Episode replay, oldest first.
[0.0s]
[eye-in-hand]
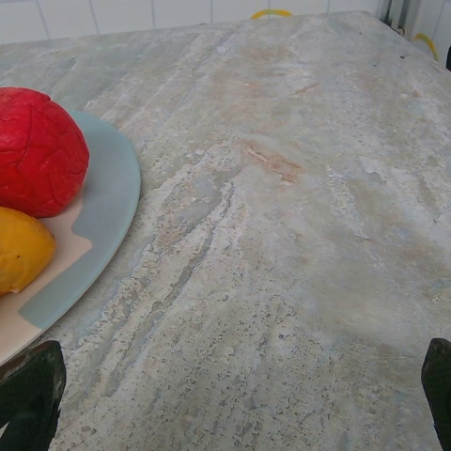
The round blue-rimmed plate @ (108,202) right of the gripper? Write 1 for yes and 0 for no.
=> 0
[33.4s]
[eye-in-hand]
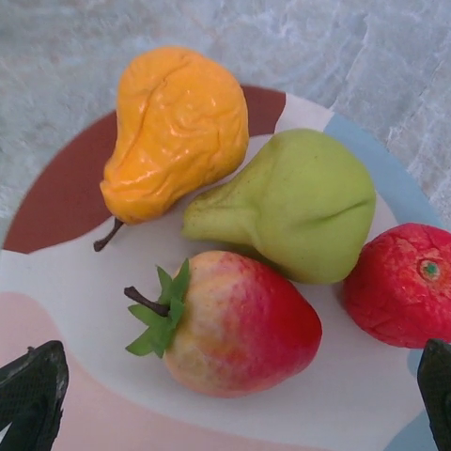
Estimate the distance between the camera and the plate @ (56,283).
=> I'd estimate 6.9 in.
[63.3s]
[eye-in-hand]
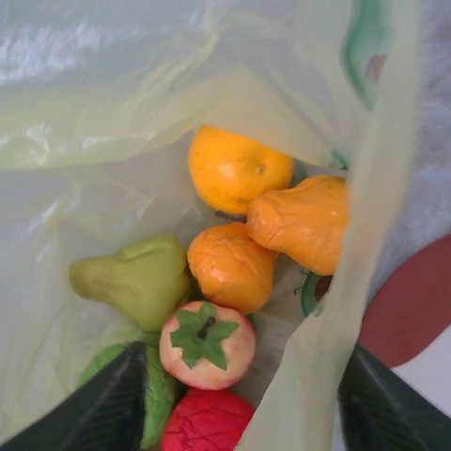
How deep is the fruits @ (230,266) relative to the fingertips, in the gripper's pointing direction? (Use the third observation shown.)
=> 5.2 in forward.
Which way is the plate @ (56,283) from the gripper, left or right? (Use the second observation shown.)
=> The answer is left.
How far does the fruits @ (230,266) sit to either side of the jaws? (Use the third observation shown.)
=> Maybe 0.3 in left.
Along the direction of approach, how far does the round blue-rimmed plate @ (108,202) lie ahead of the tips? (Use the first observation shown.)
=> Approx. 4.7 in.
